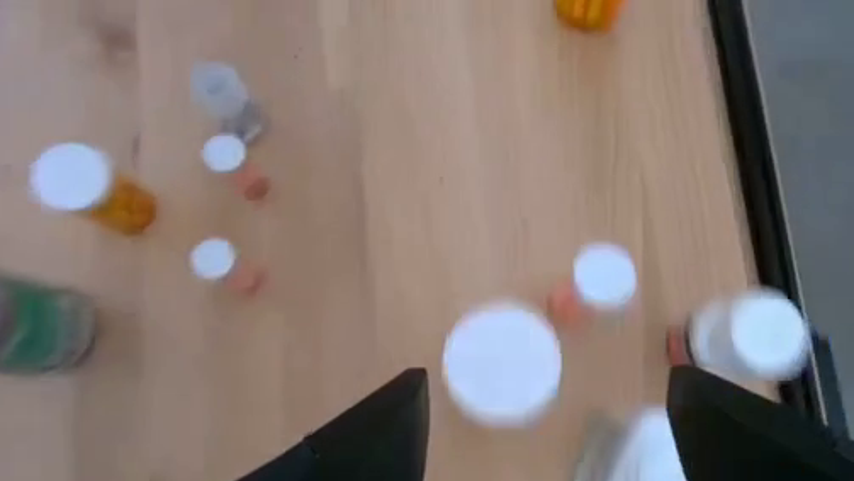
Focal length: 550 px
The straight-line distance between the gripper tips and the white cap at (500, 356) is 9.9 centimetres.
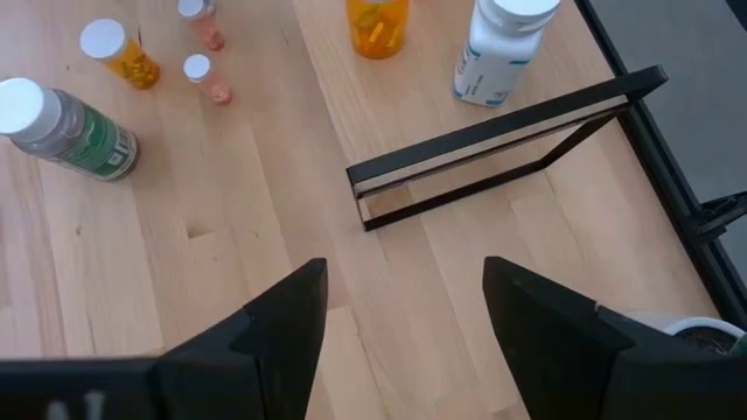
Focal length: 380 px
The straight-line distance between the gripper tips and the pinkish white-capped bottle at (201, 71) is 34.2 centimetres.
